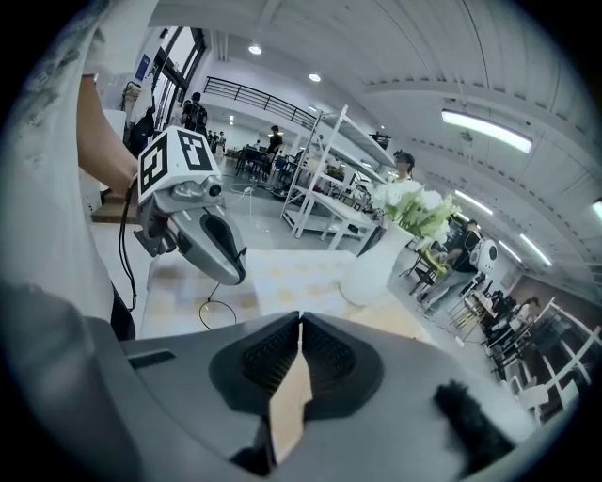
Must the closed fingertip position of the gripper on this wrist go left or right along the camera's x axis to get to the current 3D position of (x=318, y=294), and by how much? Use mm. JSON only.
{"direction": "right", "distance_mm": 39}

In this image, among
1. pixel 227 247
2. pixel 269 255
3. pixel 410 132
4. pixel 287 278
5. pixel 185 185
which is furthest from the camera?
pixel 410 132

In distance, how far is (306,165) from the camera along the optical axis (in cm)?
209.7

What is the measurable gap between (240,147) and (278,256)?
511.9 centimetres

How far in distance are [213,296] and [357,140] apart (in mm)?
2869

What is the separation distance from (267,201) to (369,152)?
7.493ft

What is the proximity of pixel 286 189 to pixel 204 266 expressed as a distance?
9.617 ft

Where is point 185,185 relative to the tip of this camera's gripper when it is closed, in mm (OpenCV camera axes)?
(-118, -112, 11)

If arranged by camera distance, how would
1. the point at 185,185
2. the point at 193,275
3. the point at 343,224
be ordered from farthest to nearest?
1. the point at 343,224
2. the point at 193,275
3. the point at 185,185

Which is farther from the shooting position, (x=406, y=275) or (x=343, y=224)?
(x=406, y=275)

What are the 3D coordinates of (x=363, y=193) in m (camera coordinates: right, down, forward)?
(1.103, -0.901, 2.428)

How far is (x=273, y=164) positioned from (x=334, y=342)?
4.257m

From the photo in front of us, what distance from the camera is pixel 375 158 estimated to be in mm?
2674

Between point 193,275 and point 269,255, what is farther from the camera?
point 269,255

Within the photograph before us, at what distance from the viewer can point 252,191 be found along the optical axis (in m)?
2.322

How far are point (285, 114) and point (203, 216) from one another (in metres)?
5.640

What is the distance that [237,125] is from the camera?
355.0 centimetres

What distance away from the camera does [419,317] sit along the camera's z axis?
5.438ft

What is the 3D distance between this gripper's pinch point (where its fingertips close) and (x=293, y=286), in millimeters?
201

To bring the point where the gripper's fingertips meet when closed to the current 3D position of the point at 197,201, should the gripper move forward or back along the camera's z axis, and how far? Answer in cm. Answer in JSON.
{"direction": "forward", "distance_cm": 3.0}

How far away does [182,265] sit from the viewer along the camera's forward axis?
0.733ft

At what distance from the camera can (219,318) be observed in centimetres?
18.3

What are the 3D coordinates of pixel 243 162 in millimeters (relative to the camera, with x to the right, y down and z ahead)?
(-1614, -2111, 3280)

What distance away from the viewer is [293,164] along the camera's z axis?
3.687 m

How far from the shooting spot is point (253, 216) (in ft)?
7.338

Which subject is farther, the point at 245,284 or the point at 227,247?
the point at 245,284

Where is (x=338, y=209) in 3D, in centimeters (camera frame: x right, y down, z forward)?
(37.4, -35.8, 150.3)
